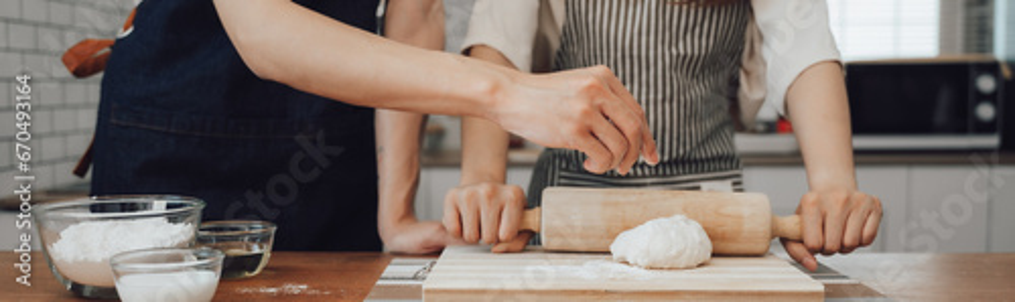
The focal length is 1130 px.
Q1. open gripper how much for the small glass cup at x=238, y=246? (in m) Answer in JSON.
A1. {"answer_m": 0.10}

Q2. Guess the length of the dough. (in m) Answer in JSON.
A2. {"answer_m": 0.12}

